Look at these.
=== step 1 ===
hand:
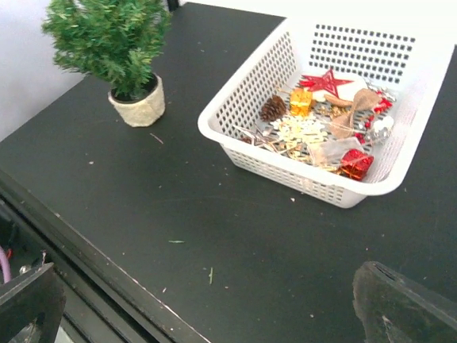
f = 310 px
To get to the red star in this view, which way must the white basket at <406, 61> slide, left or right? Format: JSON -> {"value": "left"}
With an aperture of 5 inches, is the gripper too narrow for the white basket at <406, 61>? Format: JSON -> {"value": true}
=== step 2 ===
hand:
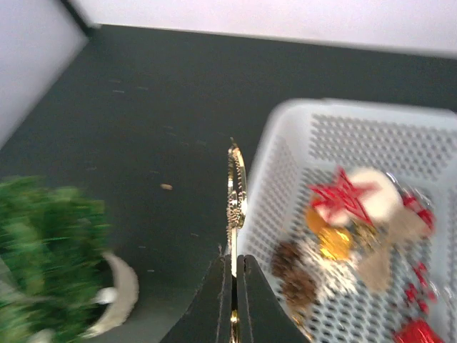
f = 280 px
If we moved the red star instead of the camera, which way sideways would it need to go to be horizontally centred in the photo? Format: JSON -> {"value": "left"}
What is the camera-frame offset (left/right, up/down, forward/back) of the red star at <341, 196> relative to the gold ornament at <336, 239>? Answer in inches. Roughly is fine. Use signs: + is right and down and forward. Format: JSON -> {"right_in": 1, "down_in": -2, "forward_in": 2}
